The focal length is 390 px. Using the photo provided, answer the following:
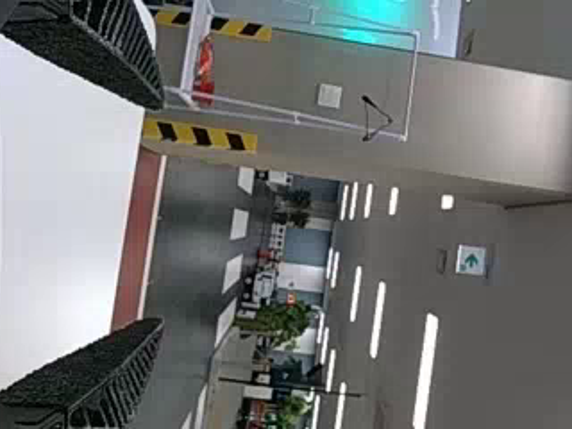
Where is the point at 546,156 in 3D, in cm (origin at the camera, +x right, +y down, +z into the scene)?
(150.6, -33.7, 209.7)

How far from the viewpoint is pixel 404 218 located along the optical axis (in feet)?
18.900

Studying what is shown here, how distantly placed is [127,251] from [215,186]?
7.985ft

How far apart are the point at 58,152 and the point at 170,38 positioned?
6.455 ft

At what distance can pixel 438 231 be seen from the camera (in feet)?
14.142

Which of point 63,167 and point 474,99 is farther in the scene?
point 474,99

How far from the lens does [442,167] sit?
2110 millimetres

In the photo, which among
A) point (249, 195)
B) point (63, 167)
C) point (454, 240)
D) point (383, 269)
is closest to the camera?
point (63, 167)

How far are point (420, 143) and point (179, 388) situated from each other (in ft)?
12.841

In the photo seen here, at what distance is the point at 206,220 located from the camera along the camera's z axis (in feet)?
15.810

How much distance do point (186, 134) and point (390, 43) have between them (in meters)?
1.266

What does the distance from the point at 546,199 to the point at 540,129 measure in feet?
1.527

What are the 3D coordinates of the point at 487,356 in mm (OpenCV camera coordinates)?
(1588, 1125, 2912)

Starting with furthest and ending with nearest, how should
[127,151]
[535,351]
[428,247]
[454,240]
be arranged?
1. [428,247]
2. [454,240]
3. [535,351]
4. [127,151]

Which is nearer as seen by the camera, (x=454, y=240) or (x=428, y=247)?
(x=454, y=240)

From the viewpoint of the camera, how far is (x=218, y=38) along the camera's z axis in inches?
85.75

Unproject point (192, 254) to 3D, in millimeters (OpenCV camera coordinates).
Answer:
(-1012, 439, 4345)

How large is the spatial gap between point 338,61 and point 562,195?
1538 mm

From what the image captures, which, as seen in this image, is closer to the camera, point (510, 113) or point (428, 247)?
point (510, 113)

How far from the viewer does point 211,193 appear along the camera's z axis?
16.153 ft

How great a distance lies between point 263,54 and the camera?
2169mm

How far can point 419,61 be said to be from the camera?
2.152m

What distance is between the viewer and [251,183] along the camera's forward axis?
26.445 feet
